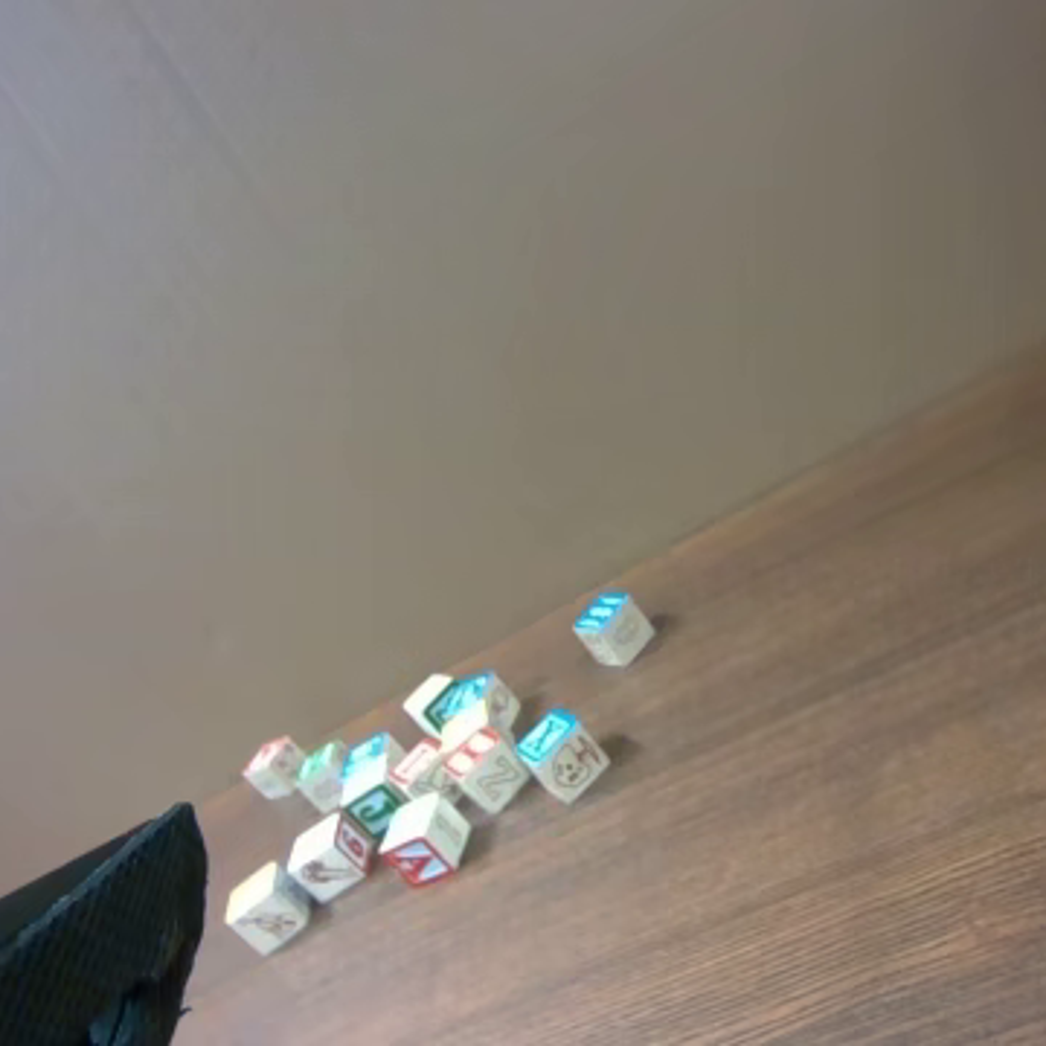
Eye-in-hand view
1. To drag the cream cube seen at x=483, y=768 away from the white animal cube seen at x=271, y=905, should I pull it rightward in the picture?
yes
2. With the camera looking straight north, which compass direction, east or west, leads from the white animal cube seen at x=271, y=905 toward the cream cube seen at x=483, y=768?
east
